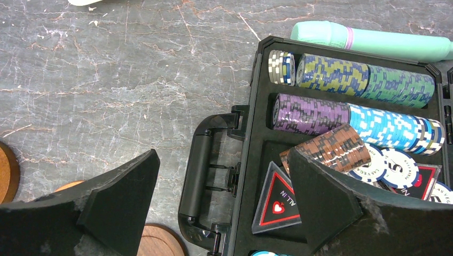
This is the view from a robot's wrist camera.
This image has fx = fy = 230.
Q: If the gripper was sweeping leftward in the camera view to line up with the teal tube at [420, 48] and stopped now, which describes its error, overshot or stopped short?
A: overshot
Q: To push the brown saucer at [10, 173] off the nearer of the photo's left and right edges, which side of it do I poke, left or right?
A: right
